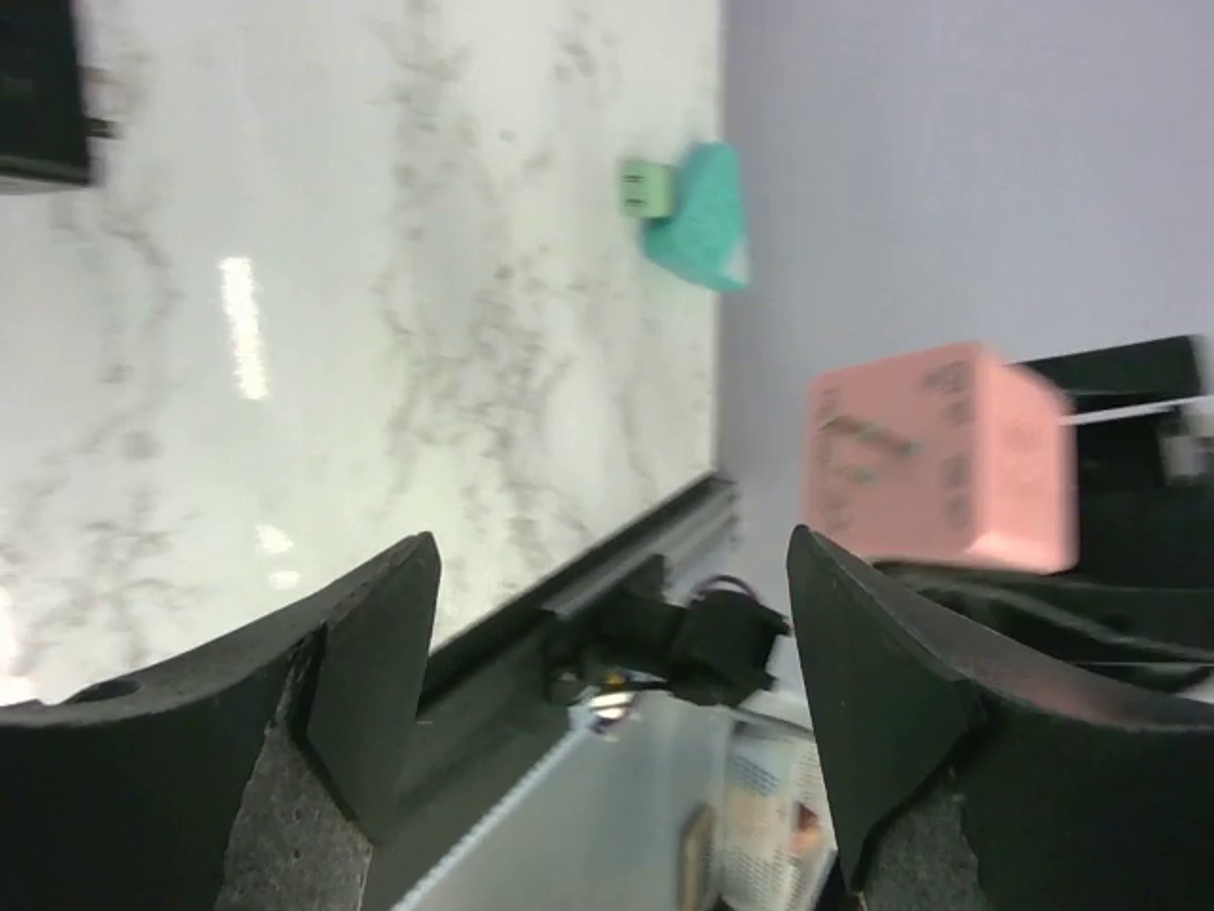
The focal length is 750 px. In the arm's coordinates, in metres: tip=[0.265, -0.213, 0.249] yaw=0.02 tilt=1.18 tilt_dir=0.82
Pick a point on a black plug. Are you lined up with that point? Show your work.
Black plug: pixel (42, 95)
Where the gripper would land if lowered straight down: (50, 461)
Error right in the picture ≈ -0.016 m
Error up in the picture ≈ 0.111 m
Picture right, in the arm's axes = (cos(yaw), sin(yaw)) = (cos(0.02), sin(0.02)) = (1.000, 0.020)
Picture up, in the arm's axes = (-sin(yaw), cos(yaw)) = (-0.020, 1.000)
Move = error right × picture right + error up × picture up = -0.016 × (1.000, 0.020) + 0.111 × (-0.020, 1.000) = (-0.018, 0.111) m
New position = tip + move = (0.265, -0.213) + (-0.018, 0.111) = (0.247, -0.102) m
Length of the move = √((-0.018)² + 0.111²) = 0.112 m
Lined up (within 0.02 m)? 0.112 ≥ 0.02, so no
